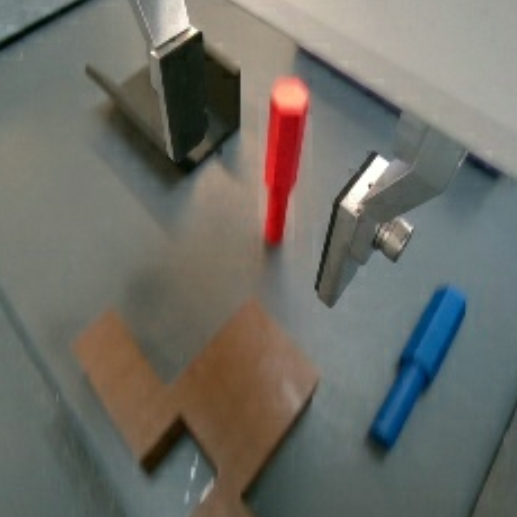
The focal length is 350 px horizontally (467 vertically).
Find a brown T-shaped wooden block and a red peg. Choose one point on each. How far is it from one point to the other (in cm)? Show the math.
Brown T-shaped wooden block: pixel (246, 392), depth ≈ 20.5 cm
Red peg: pixel (288, 100), depth ≈ 20.4 cm
Difference in the image plane ≈ 13.0 cm
Depth difference = 20.5 - 20.4 = 0.1 cm
Total distance = √(difference in the image plane² + depth difference²) = √(13.0² + 0.1²) = 13.0 cm
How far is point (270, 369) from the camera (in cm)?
21.1
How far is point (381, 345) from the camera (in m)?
0.249
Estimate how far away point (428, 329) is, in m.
0.232
